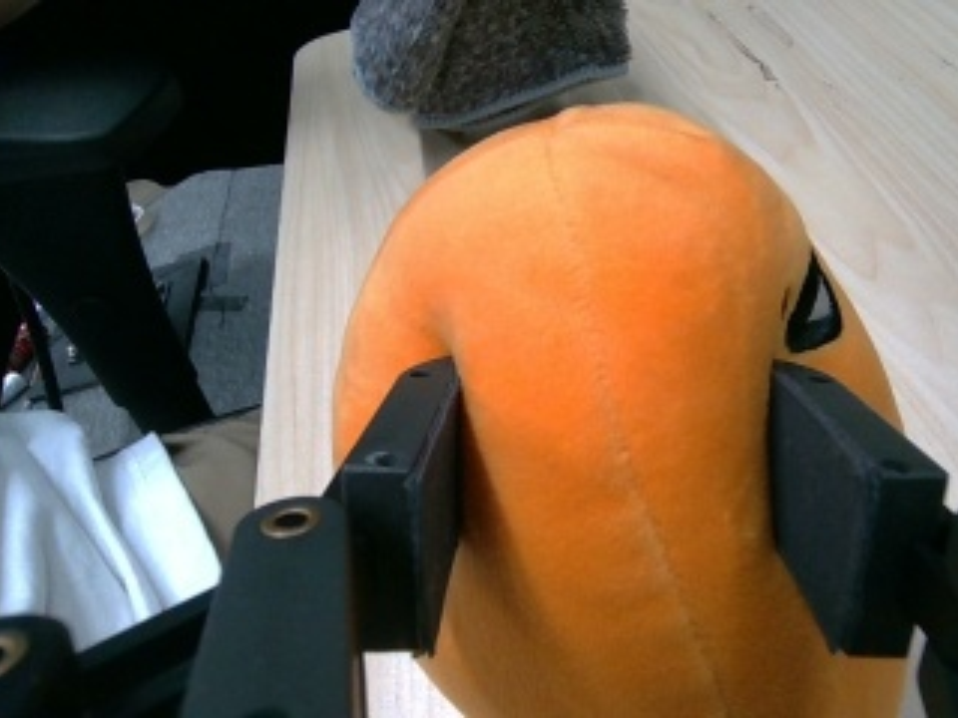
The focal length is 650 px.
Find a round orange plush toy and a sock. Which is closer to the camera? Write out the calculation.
Round orange plush toy: pixel (618, 345), depth ≈ 7.9 cm
Sock: pixel (492, 52), depth ≈ 29.4 cm
Depths: 7.9 < 29.4
Closer: round orange plush toy
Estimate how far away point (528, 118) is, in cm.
33.4
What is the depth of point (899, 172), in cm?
28.0
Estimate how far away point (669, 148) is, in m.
0.085
